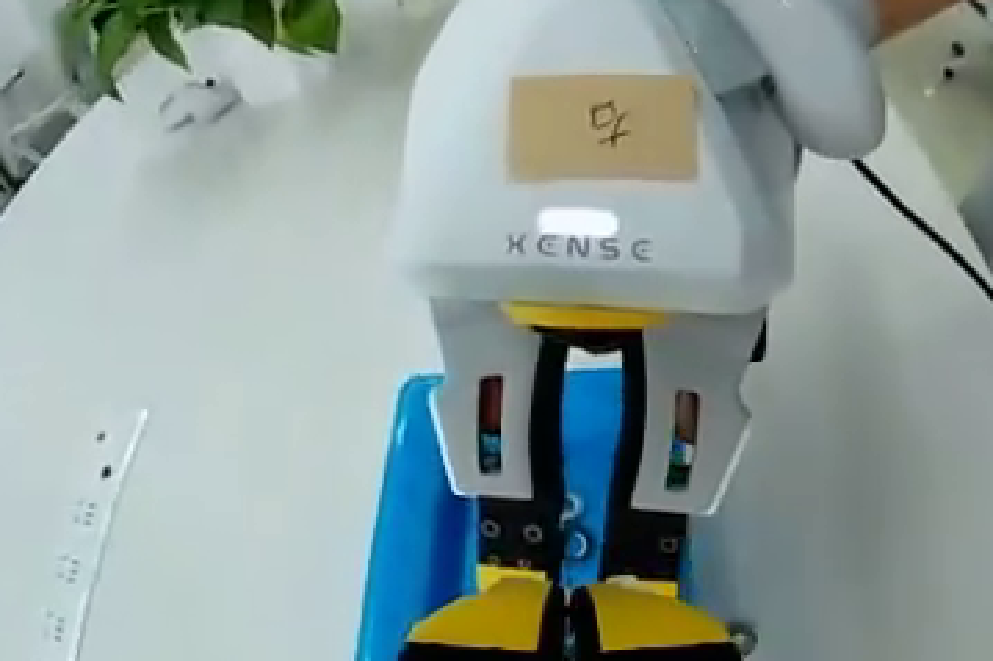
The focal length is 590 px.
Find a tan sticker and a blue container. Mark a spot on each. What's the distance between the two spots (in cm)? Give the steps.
Tan sticker: pixel (582, 125), depth ≈ 7.5 cm
Blue container: pixel (427, 526), depth ≈ 24.7 cm
Gap in the image plane ≈ 13.5 cm
Depth gap = 24.7 - 7.5 = 17.2 cm
Straight-line distance = sqrt(gap in the image plane^2 + depth gap^2) = sqrt(13.5^2 + 17.2^2) = 21.9 cm
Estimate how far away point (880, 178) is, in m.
0.39
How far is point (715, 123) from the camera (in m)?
0.07
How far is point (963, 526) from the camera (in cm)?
22.6
